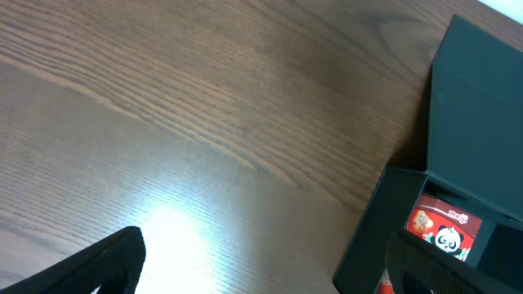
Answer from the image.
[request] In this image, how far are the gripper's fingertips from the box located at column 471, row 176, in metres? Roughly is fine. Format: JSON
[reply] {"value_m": 0.33}
